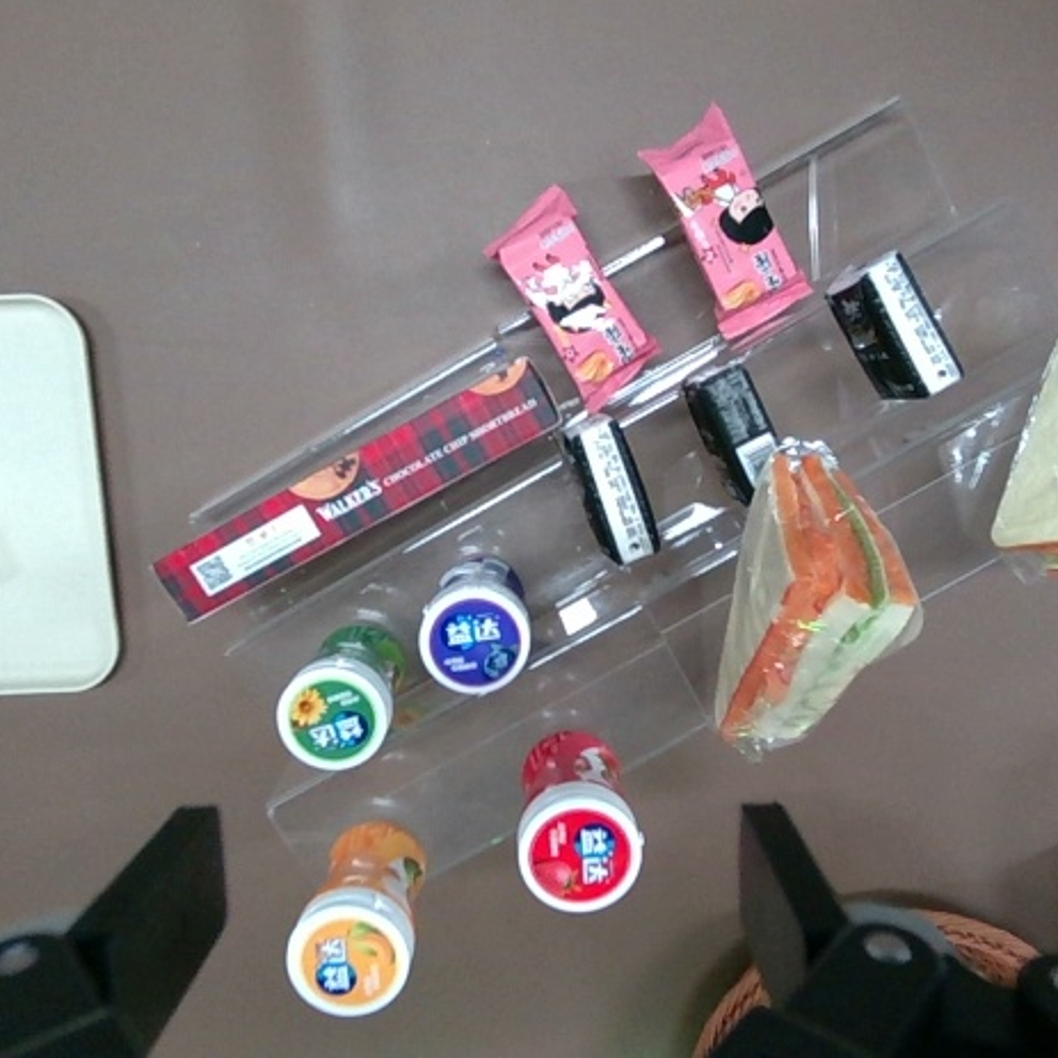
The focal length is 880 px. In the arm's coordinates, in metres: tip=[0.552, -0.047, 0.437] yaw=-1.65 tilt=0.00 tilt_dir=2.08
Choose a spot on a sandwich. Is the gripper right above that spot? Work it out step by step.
Sandwich: pixel (826, 602)
Going straight down, the gripper lands at: (535, 509)
Error right in the image ~ 0.121 m
Error up in the image ~ -0.012 m
Image right, in the arm's axes = (cos(yaw), sin(yaw)) = (cos(-1.65), sin(-1.65)) = (-0.079, -0.997)
Image up, in the arm's axes = (-sin(yaw), cos(yaw)) = (0.997, -0.079)
Move = error right * image right + error up * image up = 0.121 * (-0.079, -0.997) + (-0.012) * (0.997, -0.079) = (-0.022, -0.120) m
Target = tip + move = (0.552, -0.047) + (-0.022, -0.120) = (0.530, -0.167) m
Distance to move = sqrt((-0.022)**2 + (-0.120)**2) = 0.122 m
Lined up (within 0.02 m)? 0.122 >= 0.02, so no
